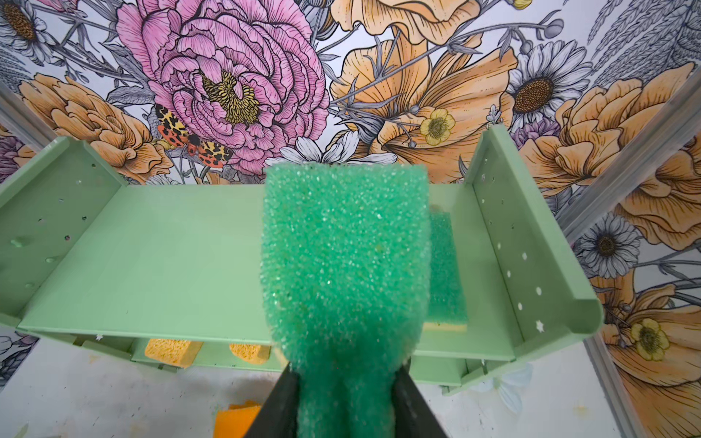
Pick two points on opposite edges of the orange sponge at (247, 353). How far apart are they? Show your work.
Physical size ≈ 5.0 cm
Endpoints: (232, 352), (269, 355)
Apparent size = √((269 − 232)² + (355 − 352)²) = 37 px
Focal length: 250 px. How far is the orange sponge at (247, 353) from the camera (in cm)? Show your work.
Depth = focal length × physical size / apparent size = 250 × 5.0 / 37 = 33.8 cm
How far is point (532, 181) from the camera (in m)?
0.199
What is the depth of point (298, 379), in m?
0.081
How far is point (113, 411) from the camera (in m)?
0.448
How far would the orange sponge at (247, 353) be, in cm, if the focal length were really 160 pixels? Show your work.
Depth = focal length × physical size / apparent size = 160 × 5.0 / 37 = 21.6 cm
